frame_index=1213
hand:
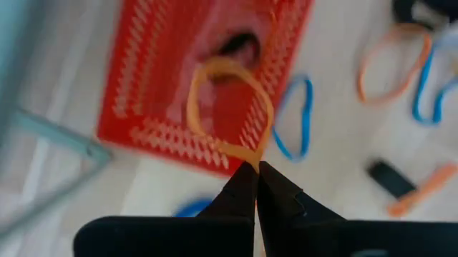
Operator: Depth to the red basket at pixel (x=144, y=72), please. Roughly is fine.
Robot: 189 mm
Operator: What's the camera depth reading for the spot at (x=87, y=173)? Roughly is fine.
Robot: 221 mm
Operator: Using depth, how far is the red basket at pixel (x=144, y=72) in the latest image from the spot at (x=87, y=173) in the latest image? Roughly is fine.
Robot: 117 mm
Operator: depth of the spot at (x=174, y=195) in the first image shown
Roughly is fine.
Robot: 226 mm
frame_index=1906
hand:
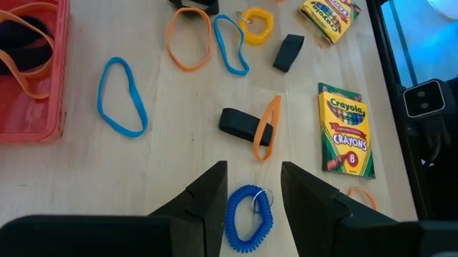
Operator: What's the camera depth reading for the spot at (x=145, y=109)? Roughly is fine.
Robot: 207 mm
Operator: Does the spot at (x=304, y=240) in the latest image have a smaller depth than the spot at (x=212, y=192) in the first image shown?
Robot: yes
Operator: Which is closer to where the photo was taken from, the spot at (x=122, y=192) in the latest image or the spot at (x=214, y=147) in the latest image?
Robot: the spot at (x=122, y=192) in the latest image
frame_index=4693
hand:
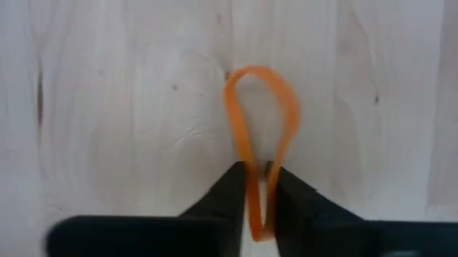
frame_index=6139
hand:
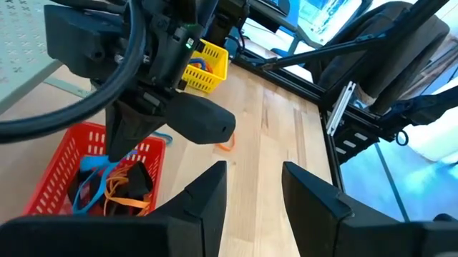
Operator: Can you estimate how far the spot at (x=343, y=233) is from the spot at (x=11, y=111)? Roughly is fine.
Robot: 413 mm
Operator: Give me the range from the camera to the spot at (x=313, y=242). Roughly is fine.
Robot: 74 mm
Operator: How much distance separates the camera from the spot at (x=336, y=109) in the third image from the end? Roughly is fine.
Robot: 279 mm
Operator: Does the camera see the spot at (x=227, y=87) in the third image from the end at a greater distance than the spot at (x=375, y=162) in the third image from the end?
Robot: no
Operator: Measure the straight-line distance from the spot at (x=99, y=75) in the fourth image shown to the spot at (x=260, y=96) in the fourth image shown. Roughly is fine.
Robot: 464 mm
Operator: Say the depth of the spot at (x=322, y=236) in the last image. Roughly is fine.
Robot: 68 mm
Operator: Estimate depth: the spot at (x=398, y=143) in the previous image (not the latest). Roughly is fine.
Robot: 83 mm
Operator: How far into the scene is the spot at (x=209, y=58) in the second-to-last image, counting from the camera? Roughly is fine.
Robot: 80 mm
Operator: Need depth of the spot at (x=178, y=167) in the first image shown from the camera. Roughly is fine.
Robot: 221 mm
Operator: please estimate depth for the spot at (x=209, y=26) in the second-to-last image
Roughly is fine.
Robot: 78 mm
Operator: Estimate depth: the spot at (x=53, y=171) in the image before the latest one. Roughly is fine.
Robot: 93 mm
